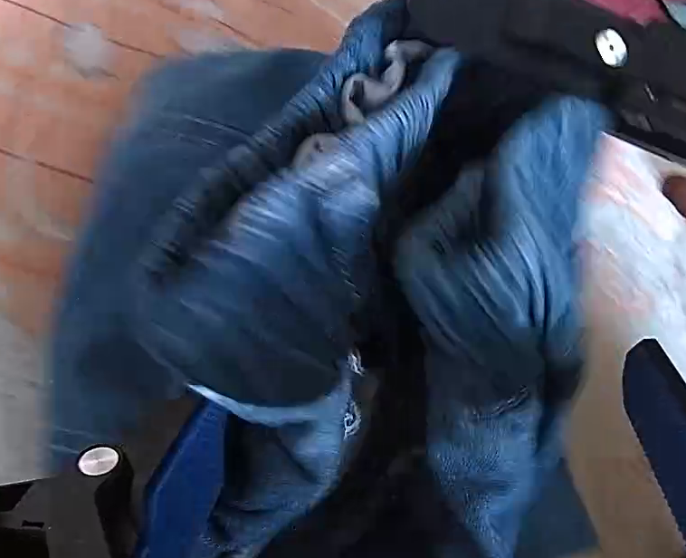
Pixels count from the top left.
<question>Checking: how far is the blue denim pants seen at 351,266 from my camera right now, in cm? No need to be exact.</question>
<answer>10 cm</answer>
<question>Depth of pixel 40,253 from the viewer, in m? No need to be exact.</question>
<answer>0.16 m</answer>
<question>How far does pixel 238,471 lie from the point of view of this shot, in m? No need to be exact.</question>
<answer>0.12 m</answer>
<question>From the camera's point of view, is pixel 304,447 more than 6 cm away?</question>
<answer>Yep</answer>
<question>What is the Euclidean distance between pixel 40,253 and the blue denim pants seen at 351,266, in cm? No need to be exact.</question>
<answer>12 cm</answer>
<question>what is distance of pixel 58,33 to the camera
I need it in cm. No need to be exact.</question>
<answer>20 cm</answer>
